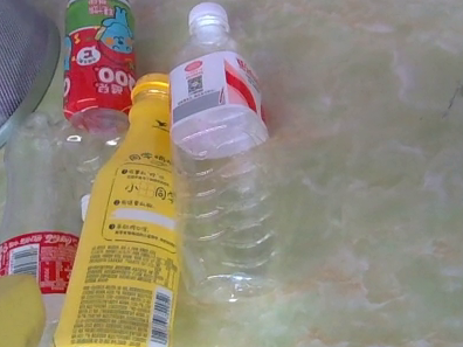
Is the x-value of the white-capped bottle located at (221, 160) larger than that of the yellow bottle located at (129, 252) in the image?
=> Yes
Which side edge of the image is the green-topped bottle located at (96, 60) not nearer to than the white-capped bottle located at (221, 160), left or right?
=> Right
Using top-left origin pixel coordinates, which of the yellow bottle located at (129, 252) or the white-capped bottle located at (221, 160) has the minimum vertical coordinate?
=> The white-capped bottle
